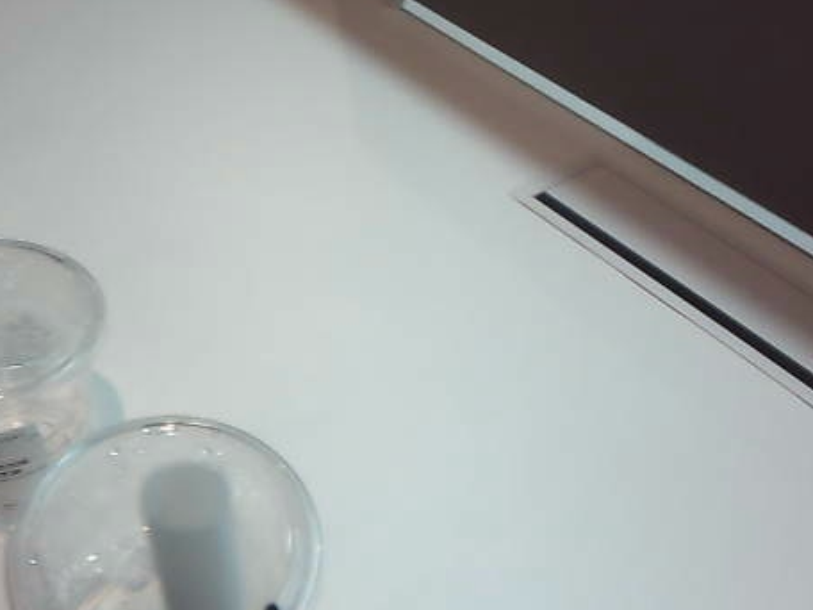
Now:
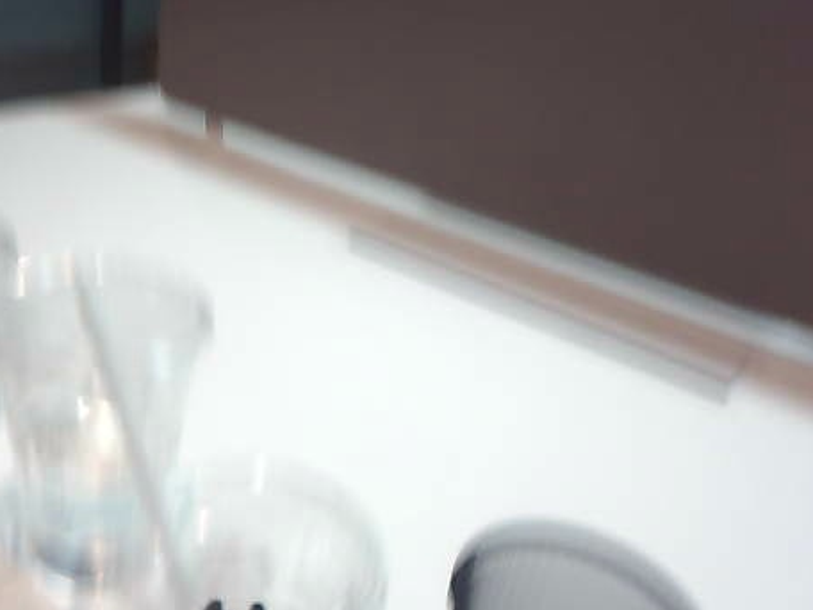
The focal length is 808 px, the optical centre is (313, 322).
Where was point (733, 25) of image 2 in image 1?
out of view
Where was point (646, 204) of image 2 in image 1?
out of view
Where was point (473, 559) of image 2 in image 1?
out of view
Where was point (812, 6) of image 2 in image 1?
out of view
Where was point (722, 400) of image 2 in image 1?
out of view
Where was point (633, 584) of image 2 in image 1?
out of view
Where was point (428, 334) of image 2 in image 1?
[619, 375]
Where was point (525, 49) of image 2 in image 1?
out of view
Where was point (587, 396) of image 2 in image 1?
out of view
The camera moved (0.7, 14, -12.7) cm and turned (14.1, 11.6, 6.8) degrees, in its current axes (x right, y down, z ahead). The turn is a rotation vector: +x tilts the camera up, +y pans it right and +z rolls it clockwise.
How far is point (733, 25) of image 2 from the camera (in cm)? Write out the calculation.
Same point in image 1: out of view, so can't triangulate
Estimated depth ~ 66.4 cm
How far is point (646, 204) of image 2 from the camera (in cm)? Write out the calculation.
Same point in image 1: out of view, so can't triangulate
Estimated depth ~ 76.0 cm
